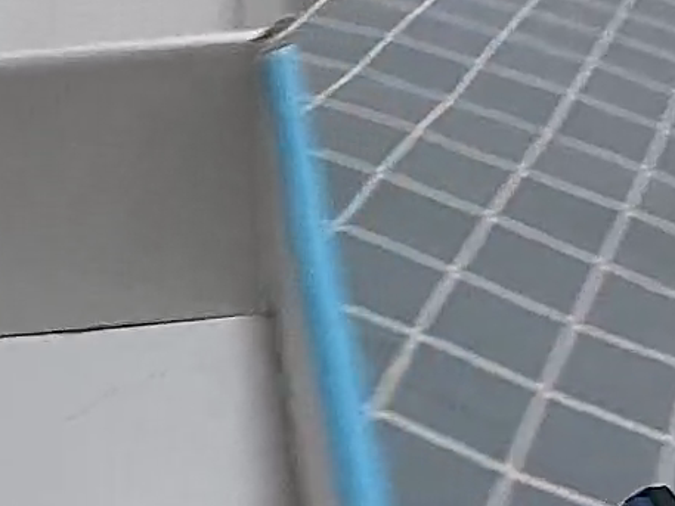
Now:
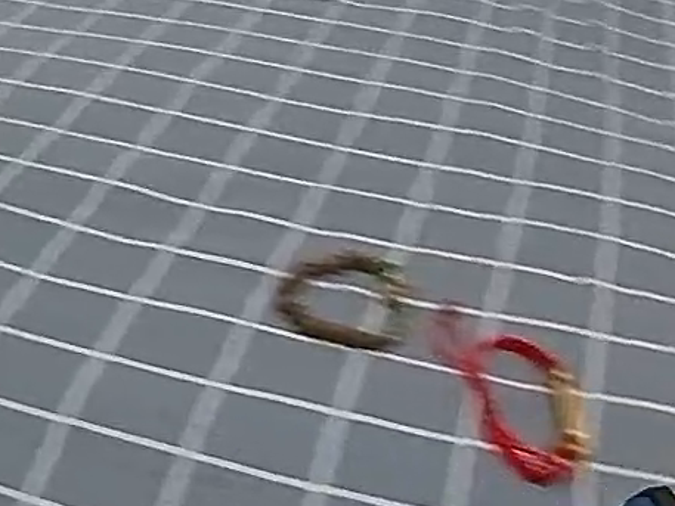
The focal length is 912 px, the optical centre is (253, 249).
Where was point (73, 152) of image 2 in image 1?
[573, 166]
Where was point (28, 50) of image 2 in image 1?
[478, 26]
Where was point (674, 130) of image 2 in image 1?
out of view
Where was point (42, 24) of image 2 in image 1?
out of view
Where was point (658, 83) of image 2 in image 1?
out of view
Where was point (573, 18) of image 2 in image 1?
out of view
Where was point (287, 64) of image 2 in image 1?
out of view
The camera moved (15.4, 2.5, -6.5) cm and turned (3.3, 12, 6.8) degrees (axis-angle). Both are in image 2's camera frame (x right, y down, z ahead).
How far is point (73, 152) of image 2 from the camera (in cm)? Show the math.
In image 1: (573, 166)
Lens distortion: too large to triangulate
Depth ≈ 48.2 cm
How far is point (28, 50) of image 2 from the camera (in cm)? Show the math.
In image 1: (478, 26)
Lens distortion: too large to triangulate
Depth ≈ 56.9 cm
